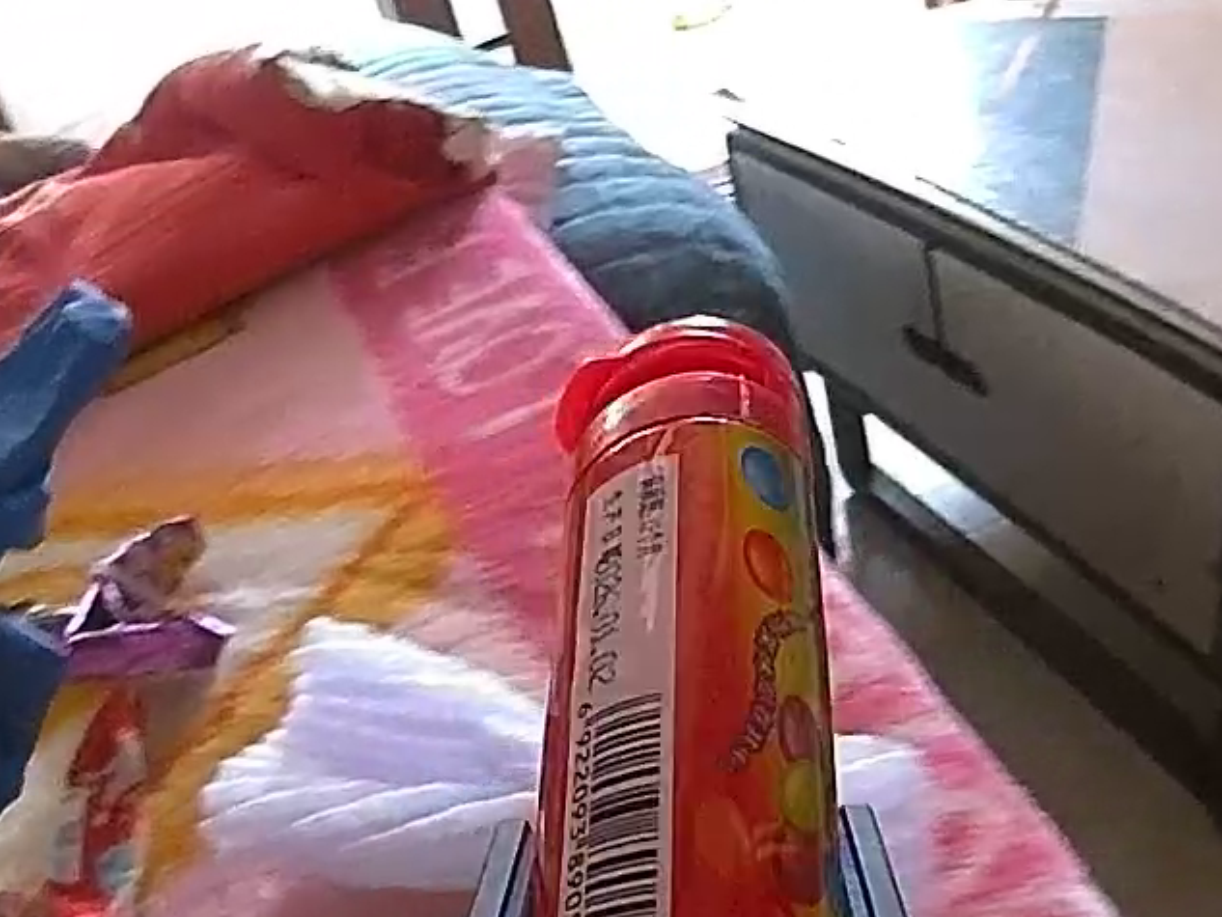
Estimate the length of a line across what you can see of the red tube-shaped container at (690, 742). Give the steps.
Physical size ≈ 2.6 cm
Edge pixels: (541, 767), (834, 767)
Apparent size = 834 − 541 = 293 px
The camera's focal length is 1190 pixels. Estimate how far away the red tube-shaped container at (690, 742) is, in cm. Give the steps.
Depth = focal length × physical size ÷ apparent size = 1190 × 2.6 ÷ 293 = 10.6 cm
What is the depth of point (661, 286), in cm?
70.4
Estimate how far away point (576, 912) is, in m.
0.095
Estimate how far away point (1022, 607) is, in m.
0.998
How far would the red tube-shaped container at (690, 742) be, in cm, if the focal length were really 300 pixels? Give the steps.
Depth = focal length × physical size ÷ apparent size = 300 × 2.6 ÷ 293 = 2.7 cm
